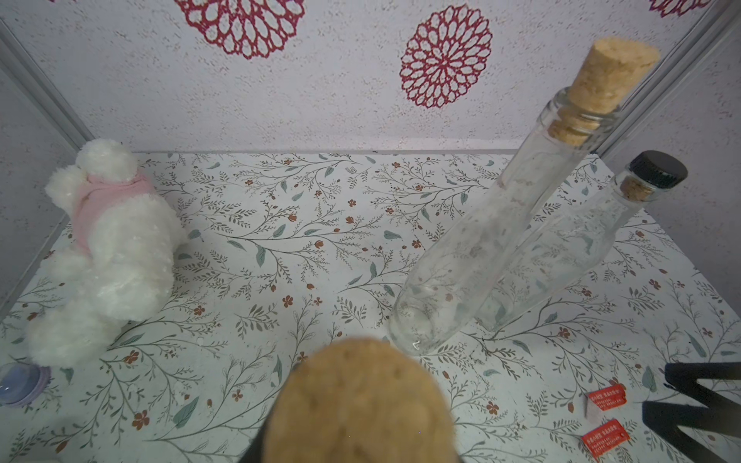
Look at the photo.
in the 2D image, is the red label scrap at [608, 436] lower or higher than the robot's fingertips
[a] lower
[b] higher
[a]
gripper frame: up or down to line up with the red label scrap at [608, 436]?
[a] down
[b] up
[a]
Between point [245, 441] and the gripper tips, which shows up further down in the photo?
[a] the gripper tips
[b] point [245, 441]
[b]
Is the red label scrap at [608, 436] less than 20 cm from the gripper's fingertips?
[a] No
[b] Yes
[a]
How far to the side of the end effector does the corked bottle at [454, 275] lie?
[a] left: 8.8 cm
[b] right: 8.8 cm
[b]
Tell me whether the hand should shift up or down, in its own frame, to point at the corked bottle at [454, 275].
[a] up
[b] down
[b]
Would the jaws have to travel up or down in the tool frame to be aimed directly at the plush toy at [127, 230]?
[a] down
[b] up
[a]
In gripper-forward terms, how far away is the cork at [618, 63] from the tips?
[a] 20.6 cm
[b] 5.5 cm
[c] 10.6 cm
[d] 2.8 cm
[b]
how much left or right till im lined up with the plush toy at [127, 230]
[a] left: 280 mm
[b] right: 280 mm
[a]
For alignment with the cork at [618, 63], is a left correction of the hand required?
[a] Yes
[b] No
[b]
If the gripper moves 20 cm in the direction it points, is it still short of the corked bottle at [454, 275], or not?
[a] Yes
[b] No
[b]
